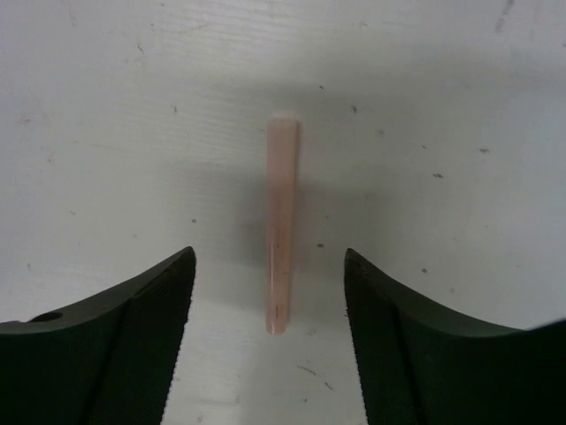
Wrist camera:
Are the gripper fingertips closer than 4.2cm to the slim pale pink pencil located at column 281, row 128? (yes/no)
no
